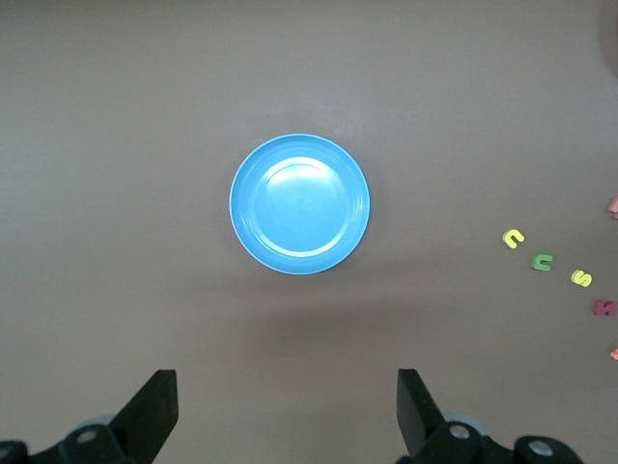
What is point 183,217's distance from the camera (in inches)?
21.91

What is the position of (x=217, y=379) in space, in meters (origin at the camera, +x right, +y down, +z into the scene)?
(-0.148, 0.225, 0.586)

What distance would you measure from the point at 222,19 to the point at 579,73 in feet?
1.638

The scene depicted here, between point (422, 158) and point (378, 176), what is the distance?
0.223ft

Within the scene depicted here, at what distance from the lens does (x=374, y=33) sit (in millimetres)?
514

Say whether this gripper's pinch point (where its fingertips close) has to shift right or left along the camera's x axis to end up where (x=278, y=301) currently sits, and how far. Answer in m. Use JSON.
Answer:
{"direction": "left", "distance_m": 0.040}

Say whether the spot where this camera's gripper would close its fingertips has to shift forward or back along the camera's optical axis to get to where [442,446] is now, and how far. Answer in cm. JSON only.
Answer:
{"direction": "back", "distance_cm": 6.6}

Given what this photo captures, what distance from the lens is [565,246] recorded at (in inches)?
21.35

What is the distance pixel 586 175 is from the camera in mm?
528

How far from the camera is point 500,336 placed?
0.562 meters

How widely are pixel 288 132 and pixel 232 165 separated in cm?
9.4

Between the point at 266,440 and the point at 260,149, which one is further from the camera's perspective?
the point at 266,440

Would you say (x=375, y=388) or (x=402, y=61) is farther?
(x=375, y=388)

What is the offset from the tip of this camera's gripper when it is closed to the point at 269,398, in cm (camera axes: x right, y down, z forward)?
(-5.6, 19.3, 42.2)

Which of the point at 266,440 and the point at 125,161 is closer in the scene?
the point at 125,161

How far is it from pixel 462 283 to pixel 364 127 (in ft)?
0.888

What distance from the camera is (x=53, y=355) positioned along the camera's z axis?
0.591m

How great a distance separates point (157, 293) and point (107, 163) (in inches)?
8.14

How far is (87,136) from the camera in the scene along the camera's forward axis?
1.792 feet

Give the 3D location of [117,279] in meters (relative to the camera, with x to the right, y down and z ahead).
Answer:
(-0.299, 0.067, 0.572)

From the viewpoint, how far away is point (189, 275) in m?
0.567

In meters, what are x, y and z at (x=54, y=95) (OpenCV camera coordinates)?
(-0.375, -0.205, 0.540)

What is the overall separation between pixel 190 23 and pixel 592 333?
73.9 cm

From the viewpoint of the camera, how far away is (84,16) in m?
0.524

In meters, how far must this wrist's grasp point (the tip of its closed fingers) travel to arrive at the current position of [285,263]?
0.381
